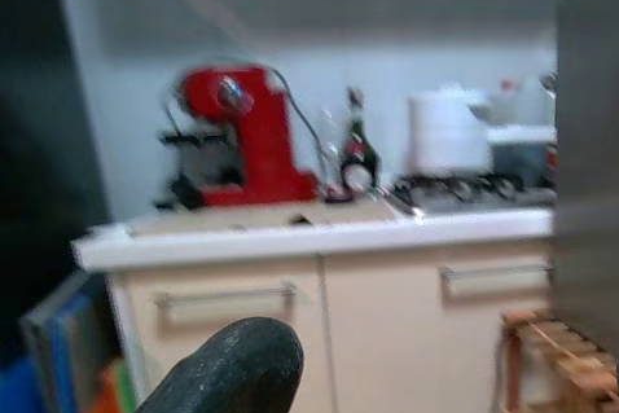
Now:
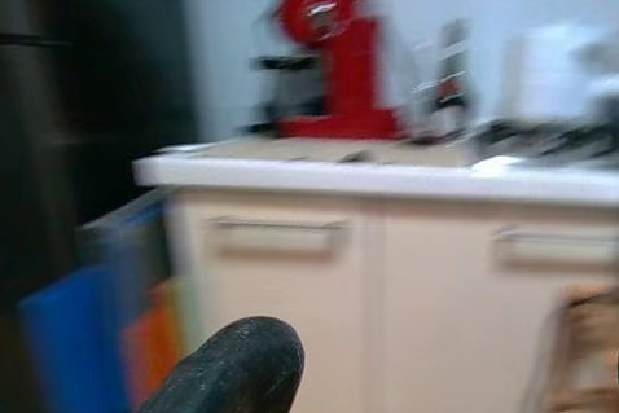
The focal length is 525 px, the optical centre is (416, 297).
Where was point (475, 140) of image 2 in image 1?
[392, 194]
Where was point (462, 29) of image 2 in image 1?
[356, 96]
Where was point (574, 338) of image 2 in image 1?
[514, 360]
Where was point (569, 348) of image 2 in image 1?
[511, 370]
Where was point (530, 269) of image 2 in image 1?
[467, 304]
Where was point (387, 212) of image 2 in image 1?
[331, 270]
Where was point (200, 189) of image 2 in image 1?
[136, 271]
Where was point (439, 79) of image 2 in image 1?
[342, 143]
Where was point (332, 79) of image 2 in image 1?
[245, 151]
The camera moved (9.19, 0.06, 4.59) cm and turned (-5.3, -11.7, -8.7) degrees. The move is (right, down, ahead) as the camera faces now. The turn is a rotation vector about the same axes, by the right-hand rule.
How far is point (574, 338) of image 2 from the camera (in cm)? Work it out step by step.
Same point in image 1: (514, 360)
Lens distortion: small
With the camera's turn undone = (514, 360) rotated by (5.3, 11.7, 8.7) degrees = (622, 337)
Parallax in x = 622 − 574 = 48 px
Pixels from centre = 622 − 416 = 206 px
Depth = (focal length × move right − pixels from centre × move ahead) ÷ parallax = (525 × 9.19 − 206 × 4.59) ÷ 48 = (4824.75 − 945.54) ÷ 48 = 3879.21 ÷ 48 = 80.8 cm
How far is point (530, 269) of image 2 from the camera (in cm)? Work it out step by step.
Same point in image 1: (467, 304)
Lens distortion: small
With the camera's turn undone = (467, 304) rotated by (5.3, 11.7, 8.7) degrees = (581, 271)
Parallax in x = 581 − 530 = 51 px
Pixels from centre = 581 − 416 = 165 px
Depth = (focal length × move right − pixels from centre × move ahead) ÷ parallax = (525 × 9.19 − 165 × 4.59) ÷ 51 = (4824.75 − 757.35) ÷ 51 = 4067.4 ÷ 51 = 79.8 cm
